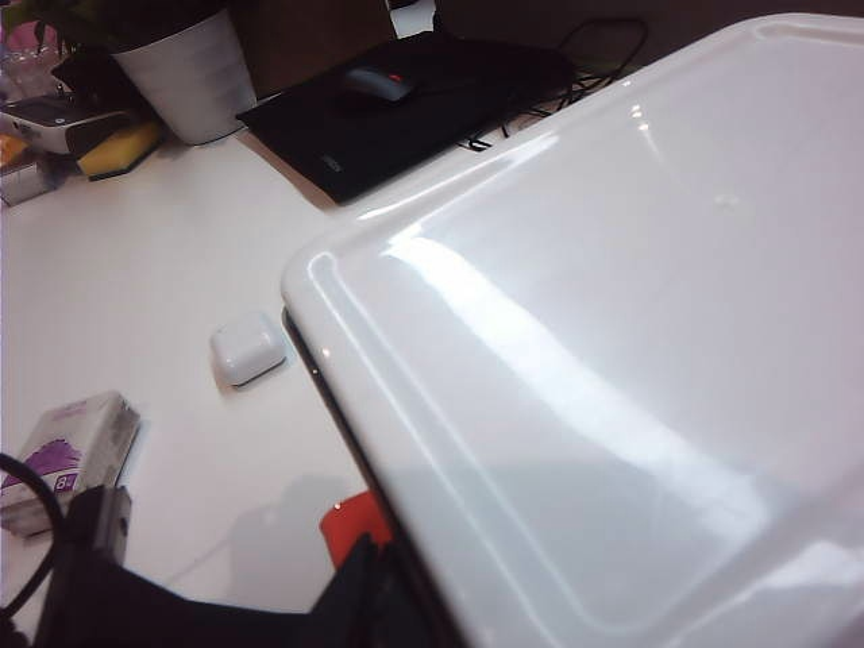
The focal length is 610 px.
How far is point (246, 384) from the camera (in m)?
0.390
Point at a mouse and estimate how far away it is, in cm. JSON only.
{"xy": [373, 81], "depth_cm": 65.5}
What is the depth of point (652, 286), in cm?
10.8
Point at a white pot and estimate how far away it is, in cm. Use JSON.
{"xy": [191, 73], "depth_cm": 77.5}
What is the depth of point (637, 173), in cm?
13.7
